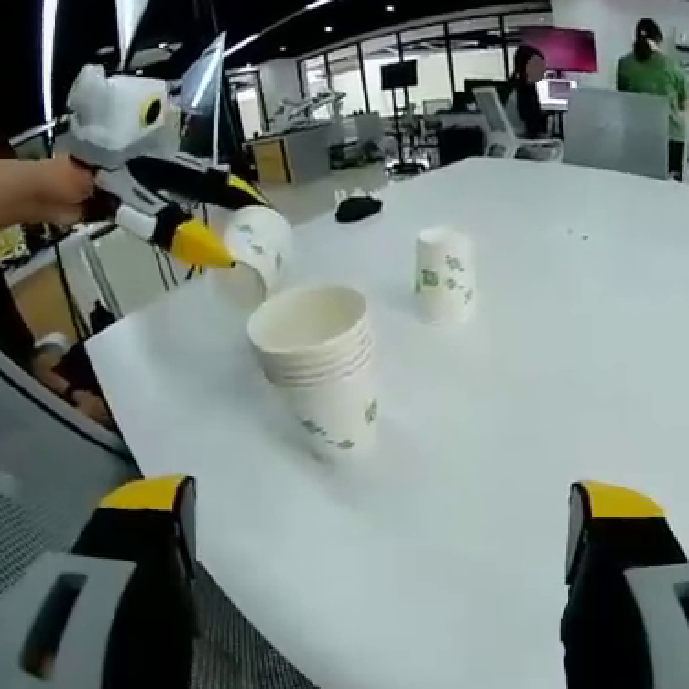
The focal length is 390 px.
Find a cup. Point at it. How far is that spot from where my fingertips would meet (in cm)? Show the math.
Where the fingertips would meet: at (411, 455), depth ~ 12.8 cm
Cup: at (444, 272), depth ~ 36.5 cm
Forward = object depth - fingertip depth = 36.5 - 12.8 = 23.7 cm
Right of the fingertips ~ 5.1 cm
Down from the fingertips ~ -8.0 cm
Distance = sqrt(forward**2 + right**2 + down**2) = sqrt(23.7**2 + 5.1**2 + (-8.0)**2) = 25.5 cm
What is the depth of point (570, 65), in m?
2.26
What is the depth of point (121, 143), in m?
0.23
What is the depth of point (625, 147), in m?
1.21
